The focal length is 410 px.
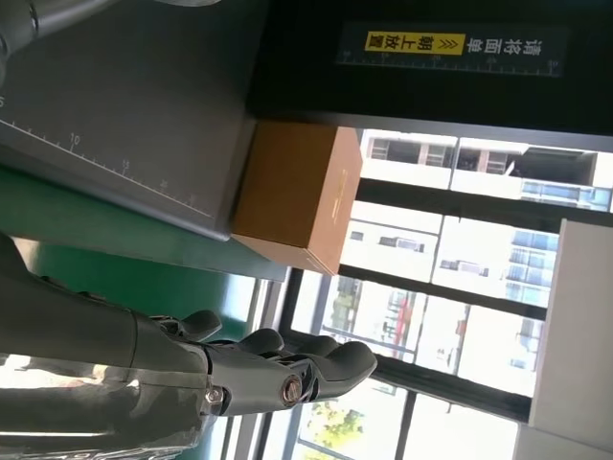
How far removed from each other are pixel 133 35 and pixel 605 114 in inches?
14.44

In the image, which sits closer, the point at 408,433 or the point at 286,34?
the point at 286,34

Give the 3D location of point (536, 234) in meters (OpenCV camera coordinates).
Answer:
(1.611, 0.032, 3.060)

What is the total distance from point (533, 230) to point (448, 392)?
1.287 m

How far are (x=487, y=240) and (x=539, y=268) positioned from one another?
0.381 metres

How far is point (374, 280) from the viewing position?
329.4 cm

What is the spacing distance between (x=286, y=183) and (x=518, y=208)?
3.028 m

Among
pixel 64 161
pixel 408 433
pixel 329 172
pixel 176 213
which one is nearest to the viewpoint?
pixel 64 161

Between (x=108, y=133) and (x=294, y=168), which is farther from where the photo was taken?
(x=294, y=168)

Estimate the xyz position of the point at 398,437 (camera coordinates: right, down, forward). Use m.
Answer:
(0.627, 1.424, 2.871)

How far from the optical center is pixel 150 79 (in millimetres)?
289

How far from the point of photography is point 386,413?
9.643ft

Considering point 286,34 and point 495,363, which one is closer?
point 286,34

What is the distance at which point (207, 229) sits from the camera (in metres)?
0.412

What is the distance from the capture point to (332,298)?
3.350m

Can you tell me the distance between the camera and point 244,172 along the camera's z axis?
0.472 metres

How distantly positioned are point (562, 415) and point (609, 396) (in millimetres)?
257

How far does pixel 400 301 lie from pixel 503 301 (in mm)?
690

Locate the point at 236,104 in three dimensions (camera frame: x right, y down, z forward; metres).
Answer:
(-0.073, -0.128, 0.418)

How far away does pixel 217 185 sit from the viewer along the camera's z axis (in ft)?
1.363

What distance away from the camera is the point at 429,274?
320.2cm

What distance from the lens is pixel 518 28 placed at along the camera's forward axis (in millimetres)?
382

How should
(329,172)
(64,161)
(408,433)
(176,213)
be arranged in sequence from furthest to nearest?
(408,433), (329,172), (176,213), (64,161)
